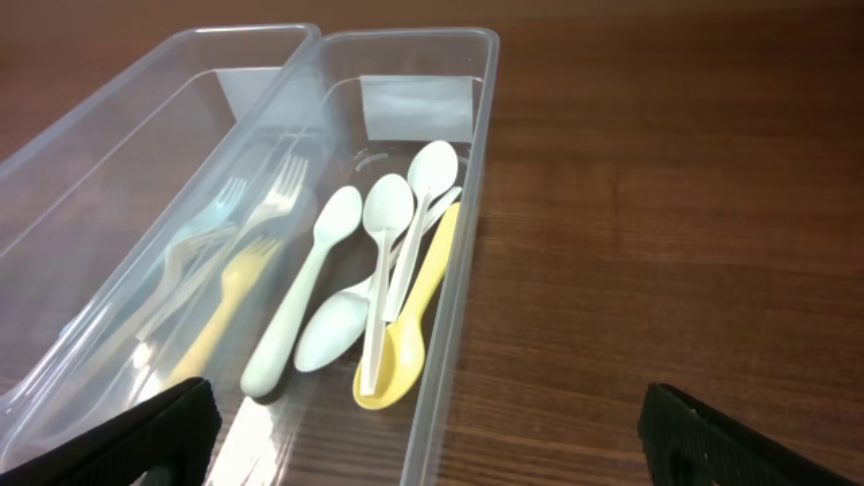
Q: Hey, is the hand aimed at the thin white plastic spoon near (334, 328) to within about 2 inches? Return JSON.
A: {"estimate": false}
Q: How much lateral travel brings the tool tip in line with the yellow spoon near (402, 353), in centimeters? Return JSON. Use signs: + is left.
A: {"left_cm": 1.4}
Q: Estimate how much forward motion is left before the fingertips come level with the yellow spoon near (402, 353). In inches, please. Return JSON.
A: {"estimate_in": 4.4}
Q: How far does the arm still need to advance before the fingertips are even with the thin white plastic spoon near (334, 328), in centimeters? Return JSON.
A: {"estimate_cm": 13.3}
